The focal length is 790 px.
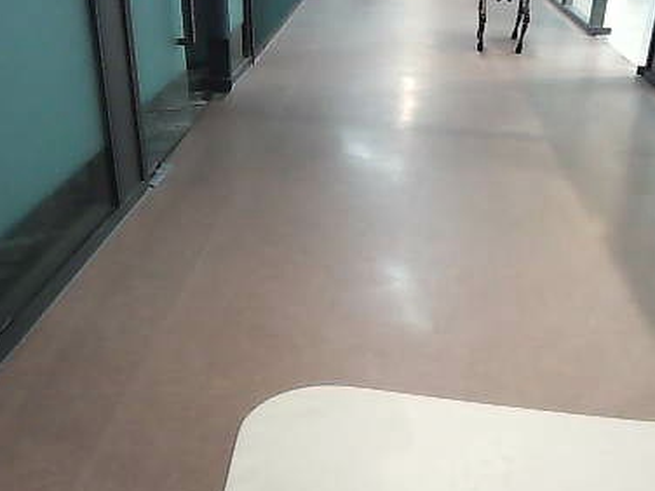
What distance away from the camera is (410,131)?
3.88m

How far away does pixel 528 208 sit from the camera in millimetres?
2973

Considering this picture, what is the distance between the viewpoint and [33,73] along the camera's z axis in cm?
218.5

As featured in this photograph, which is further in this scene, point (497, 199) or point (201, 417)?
point (497, 199)

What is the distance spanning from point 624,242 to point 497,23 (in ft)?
13.04

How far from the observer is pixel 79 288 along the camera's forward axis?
93.10 inches

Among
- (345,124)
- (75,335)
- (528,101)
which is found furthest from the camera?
(528,101)

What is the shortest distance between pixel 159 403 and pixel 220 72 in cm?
295.1

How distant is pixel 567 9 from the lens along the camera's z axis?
674.8cm

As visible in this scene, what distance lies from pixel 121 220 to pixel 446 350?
1.36 meters

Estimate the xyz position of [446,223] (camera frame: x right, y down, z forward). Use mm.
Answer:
(425, -77, 2824)

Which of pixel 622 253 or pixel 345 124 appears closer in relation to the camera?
pixel 622 253

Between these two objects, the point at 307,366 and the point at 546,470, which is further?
the point at 307,366

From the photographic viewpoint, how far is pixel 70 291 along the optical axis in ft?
7.68

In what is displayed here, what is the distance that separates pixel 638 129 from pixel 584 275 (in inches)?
69.58

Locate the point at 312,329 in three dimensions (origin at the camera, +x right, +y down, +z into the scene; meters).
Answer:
(-0.040, 0.230, 2.134)

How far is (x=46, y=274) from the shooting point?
7.577ft

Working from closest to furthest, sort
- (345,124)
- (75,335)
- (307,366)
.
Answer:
(307,366)
(75,335)
(345,124)

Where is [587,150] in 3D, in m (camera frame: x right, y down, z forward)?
(1.177, -0.426, 3.618)

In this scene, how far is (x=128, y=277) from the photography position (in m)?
2.43

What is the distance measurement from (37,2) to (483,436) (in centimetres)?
213.5

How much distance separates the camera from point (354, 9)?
21.340ft

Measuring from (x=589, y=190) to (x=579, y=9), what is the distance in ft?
12.61
